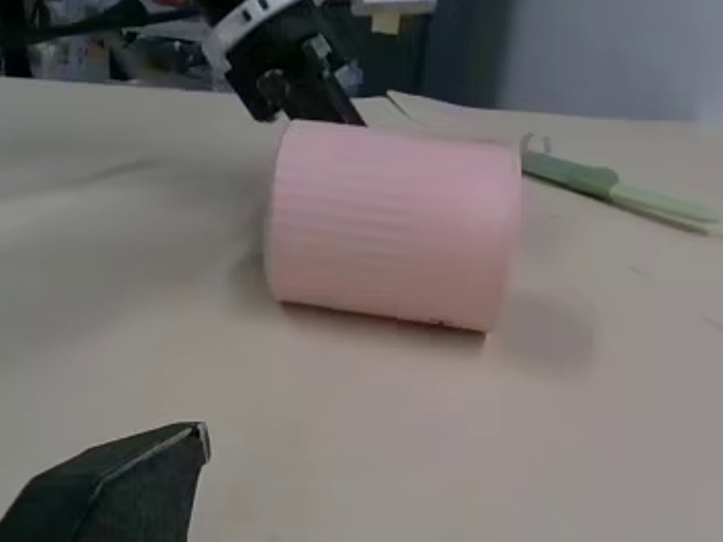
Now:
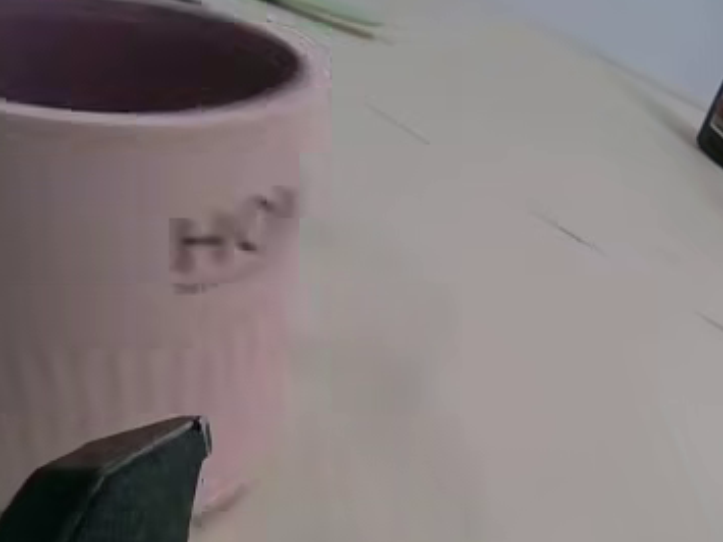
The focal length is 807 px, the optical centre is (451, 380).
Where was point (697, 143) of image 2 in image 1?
out of view
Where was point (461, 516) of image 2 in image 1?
out of view
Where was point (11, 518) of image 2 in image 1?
on the gripper
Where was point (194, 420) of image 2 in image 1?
on the gripper
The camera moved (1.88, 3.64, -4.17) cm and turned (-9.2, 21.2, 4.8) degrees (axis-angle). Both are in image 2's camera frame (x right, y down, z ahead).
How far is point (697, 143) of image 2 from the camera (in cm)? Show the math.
Match in image 1: out of view, so can't triangulate
Estimated depth ~ 57.5 cm
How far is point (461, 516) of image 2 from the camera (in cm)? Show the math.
Match in image 1: out of view, so can't triangulate
Estimated depth ~ 20.8 cm
